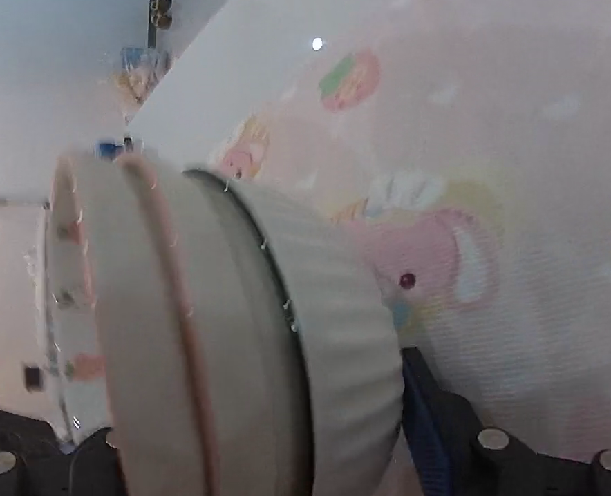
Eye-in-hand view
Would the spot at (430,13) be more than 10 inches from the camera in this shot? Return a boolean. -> False
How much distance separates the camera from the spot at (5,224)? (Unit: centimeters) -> 184.7
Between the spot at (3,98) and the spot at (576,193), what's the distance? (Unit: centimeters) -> 272.3
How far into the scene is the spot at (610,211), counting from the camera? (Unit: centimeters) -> 7.1
